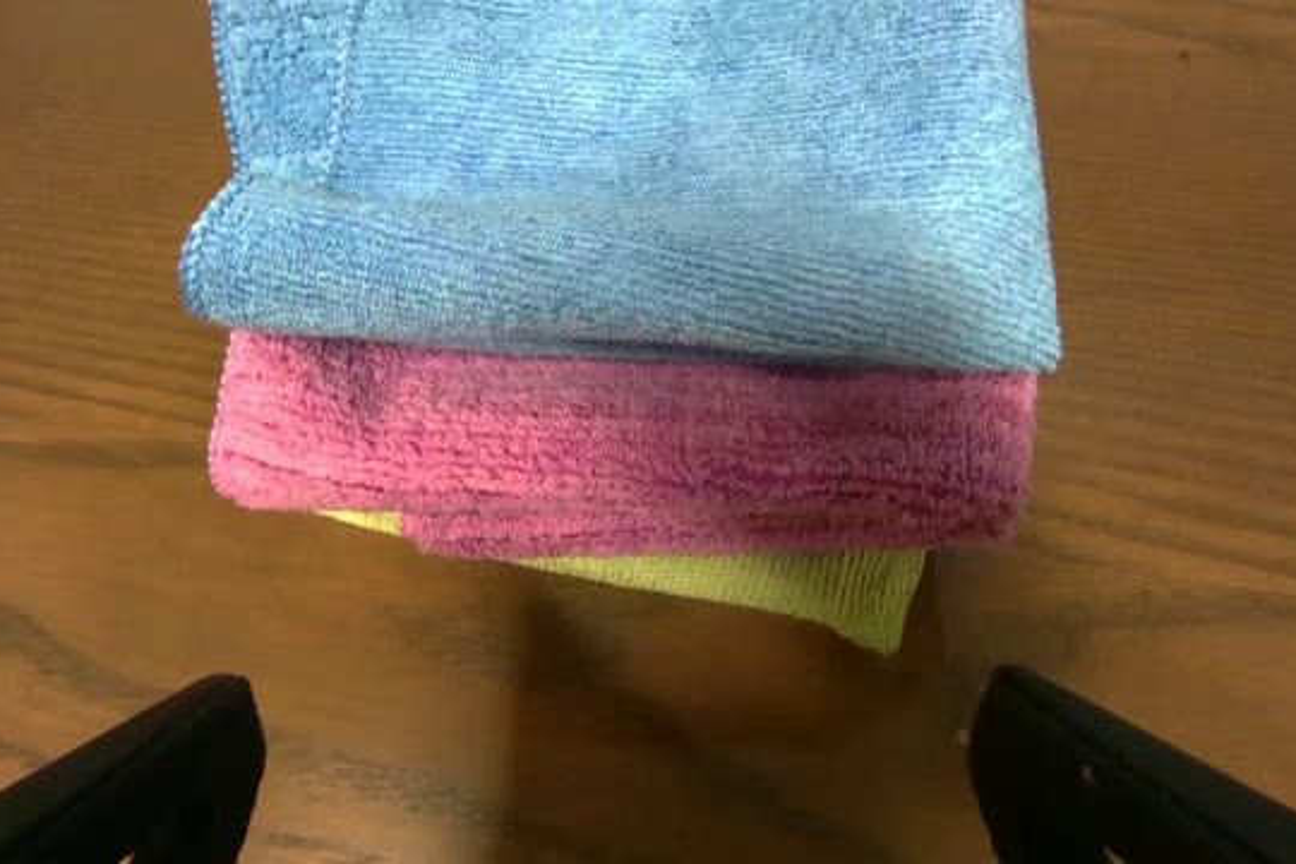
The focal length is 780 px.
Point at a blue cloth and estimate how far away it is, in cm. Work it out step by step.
Pixel: (644, 166)
Opposite edges: (231, 184), (1040, 184)
Size in pixels = 1040 - 231 = 809 px
Actual size ≈ 13.9 cm
Depth = focal length × actual size / size in pixels = 780 × 13.9 / 809 = 13.4 cm
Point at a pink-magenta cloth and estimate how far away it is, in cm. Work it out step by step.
Pixel: (620, 445)
Opposite edges: (212, 436), (1024, 481)
Size in pixels = √((1024 - 212)² + (481 - 436)²) = 813 px
Actual size ≈ 15.2 cm
Depth = focal length × actual size / size in pixels = 780 × 15.2 / 813 = 14.6 cm
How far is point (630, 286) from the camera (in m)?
0.12
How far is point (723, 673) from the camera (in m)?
0.17
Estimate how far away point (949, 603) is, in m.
0.18
